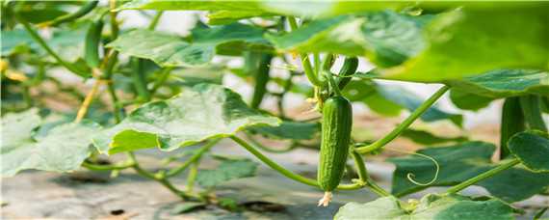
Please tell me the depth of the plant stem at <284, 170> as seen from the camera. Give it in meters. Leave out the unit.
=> 1.21
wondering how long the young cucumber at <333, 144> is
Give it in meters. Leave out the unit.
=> 0.11
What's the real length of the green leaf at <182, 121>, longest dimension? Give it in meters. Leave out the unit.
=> 0.20
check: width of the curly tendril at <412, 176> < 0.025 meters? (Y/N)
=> N.
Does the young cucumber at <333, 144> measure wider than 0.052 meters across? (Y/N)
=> N.
